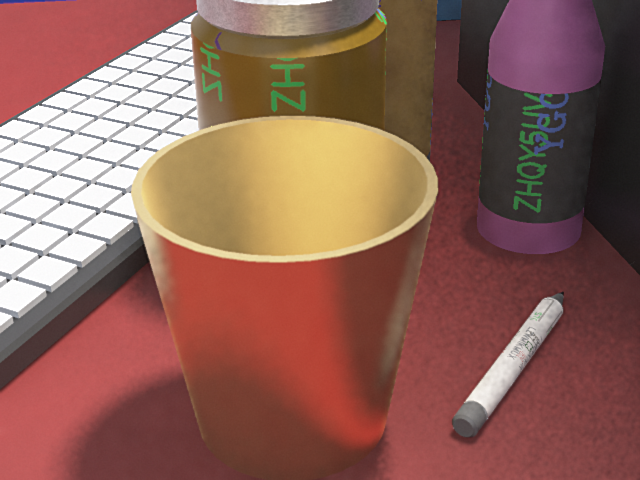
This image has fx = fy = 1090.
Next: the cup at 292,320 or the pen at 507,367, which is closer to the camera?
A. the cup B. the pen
A
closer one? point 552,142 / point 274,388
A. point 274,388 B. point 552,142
A
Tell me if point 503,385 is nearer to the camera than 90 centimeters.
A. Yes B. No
A
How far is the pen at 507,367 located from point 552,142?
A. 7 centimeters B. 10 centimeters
B
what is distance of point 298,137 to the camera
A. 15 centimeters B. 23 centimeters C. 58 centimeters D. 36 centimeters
D
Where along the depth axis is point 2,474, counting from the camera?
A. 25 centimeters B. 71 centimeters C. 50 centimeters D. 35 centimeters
D
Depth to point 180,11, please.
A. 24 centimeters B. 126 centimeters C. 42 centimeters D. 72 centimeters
D
